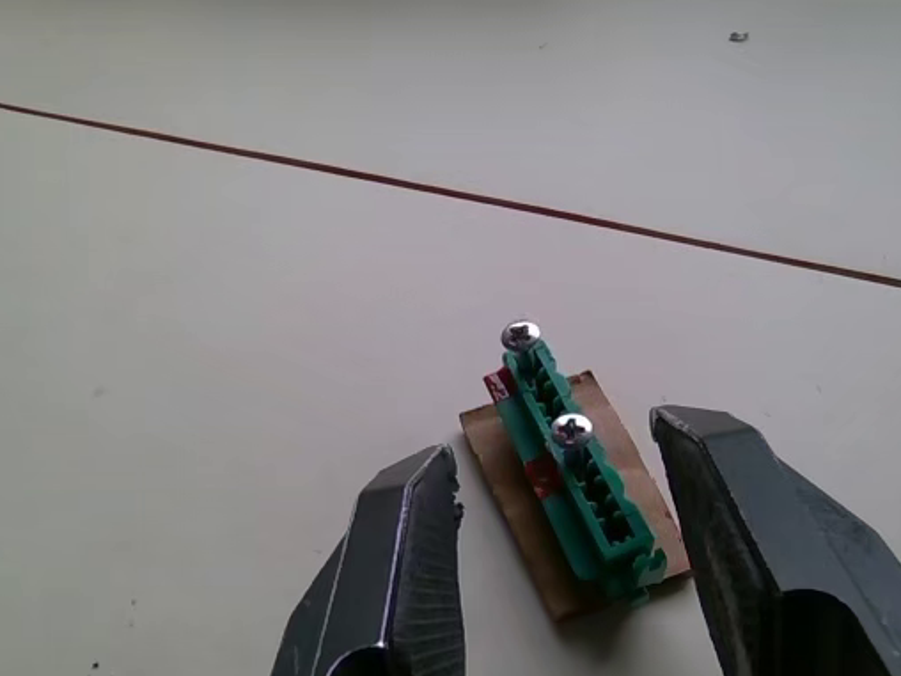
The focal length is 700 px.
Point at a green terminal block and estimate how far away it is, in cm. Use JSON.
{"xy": [602, 531], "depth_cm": 9.6}
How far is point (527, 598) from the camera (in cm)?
10.7
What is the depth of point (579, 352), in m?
0.132
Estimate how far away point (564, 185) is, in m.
0.160
